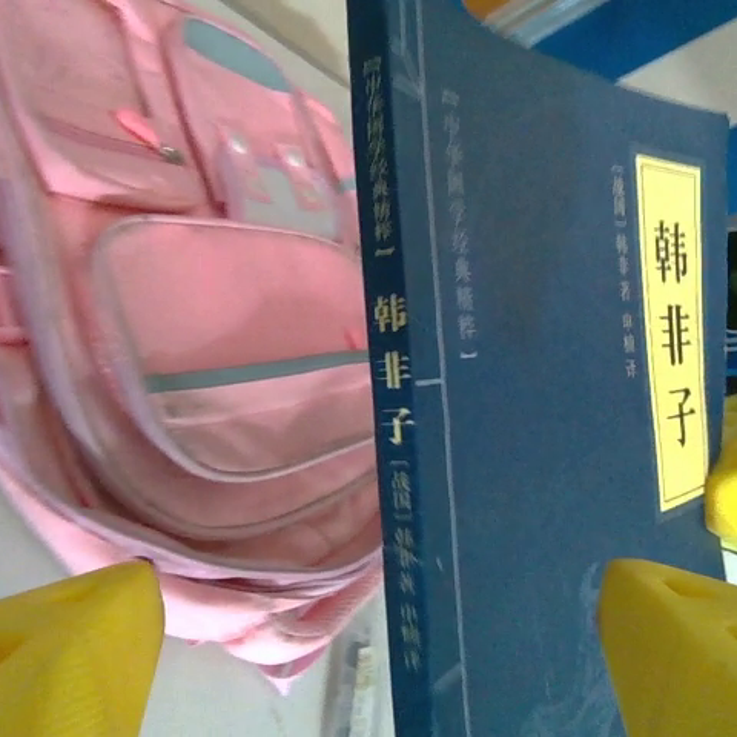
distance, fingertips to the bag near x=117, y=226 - 25 centimetres.
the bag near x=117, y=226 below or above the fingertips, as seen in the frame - Above.
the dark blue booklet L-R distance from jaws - 3 centimetres to the right.
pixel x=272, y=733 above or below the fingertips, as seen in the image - Below.
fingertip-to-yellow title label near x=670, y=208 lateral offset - 8 centimetres to the right.
